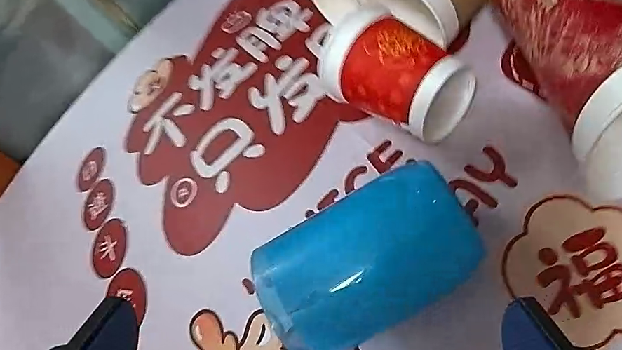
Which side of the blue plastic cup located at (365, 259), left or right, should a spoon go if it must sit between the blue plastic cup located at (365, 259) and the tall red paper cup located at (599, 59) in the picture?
right

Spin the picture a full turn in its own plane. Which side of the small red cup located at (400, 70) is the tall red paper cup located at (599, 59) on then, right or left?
right

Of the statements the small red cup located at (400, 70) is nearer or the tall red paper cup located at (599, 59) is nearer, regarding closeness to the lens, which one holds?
the tall red paper cup is nearer

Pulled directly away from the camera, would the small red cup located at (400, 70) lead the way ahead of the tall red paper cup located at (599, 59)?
yes

